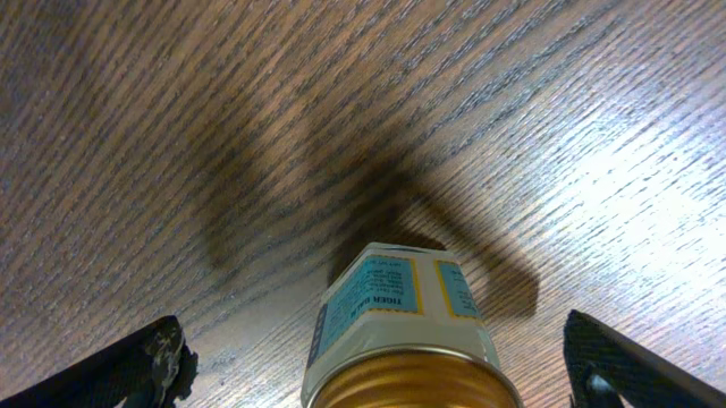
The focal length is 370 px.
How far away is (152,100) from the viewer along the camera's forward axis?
0.290 feet

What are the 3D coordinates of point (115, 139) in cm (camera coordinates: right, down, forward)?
(-6.2, -1.6, 9.2)

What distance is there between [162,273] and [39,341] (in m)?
0.05

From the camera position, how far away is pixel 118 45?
3.31 inches

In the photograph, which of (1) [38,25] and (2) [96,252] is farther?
(2) [96,252]

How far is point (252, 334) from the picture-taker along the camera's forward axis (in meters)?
0.11

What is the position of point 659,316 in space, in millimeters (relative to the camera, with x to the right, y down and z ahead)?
(87, 33, 106)

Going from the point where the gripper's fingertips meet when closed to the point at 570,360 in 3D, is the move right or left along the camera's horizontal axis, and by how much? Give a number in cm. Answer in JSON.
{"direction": "right", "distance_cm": 4.9}

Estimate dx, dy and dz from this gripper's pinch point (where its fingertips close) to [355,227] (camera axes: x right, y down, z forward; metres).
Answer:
(-0.001, -0.028, 0.004)

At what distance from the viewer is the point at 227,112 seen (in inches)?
3.50

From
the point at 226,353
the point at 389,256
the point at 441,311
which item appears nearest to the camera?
the point at 441,311

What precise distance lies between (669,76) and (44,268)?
0.562ft

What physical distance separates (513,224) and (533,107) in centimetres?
3.0

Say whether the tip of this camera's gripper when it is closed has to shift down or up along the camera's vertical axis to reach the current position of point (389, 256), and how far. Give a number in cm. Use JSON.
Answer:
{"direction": "up", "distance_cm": 2.2}

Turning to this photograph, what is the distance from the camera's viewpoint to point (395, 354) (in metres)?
0.06

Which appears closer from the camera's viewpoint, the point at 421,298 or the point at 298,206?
the point at 421,298

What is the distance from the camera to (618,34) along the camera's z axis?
0.261 feet

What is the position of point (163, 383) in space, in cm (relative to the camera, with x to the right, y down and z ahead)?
(-4.3, 4.0, 8.0)

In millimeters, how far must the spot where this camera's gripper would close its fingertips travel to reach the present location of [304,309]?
22

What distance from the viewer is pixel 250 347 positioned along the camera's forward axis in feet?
0.38

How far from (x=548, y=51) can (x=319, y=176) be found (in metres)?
0.06

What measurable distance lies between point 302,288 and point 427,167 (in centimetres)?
5.0

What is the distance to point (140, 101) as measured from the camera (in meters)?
0.09

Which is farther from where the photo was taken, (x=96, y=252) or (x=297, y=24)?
(x=96, y=252)

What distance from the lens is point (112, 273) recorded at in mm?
107

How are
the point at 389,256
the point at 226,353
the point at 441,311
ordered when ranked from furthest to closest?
the point at 226,353 > the point at 389,256 > the point at 441,311
